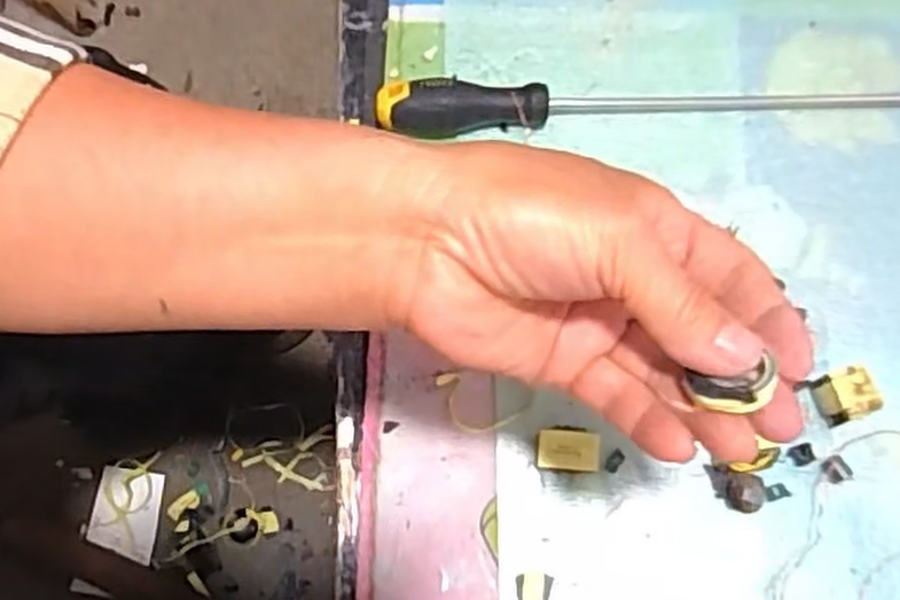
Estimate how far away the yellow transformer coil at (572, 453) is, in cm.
44.9
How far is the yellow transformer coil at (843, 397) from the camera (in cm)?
44.8
